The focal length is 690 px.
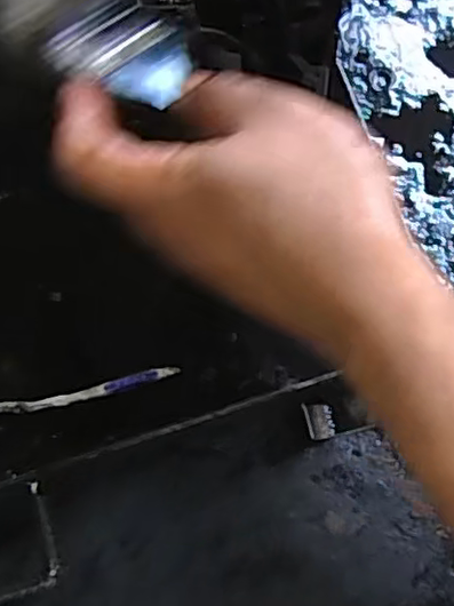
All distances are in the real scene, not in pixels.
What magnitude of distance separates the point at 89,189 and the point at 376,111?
37.6cm

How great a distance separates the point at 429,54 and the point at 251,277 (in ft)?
1.411

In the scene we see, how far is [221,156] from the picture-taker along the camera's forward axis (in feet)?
0.758

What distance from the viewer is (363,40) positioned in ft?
1.928

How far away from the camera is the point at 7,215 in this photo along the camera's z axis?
540 millimetres

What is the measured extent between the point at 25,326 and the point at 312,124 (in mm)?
339

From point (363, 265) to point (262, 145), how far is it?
0.051m

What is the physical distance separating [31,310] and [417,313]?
37.0 centimetres

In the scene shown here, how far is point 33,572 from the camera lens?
46.6 cm

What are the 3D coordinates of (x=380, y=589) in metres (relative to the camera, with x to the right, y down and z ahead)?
(0.104, 0.194, 0.443)

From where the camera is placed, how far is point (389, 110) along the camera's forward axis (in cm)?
57.0

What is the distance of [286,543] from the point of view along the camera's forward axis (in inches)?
18.25

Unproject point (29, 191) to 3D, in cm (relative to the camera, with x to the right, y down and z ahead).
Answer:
(-14.9, -8.3, 54.6)

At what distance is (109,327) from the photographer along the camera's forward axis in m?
0.511

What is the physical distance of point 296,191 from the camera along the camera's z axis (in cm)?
22.0

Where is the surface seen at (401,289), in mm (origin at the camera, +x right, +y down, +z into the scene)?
(54, -4, 209)

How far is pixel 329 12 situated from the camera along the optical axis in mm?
363
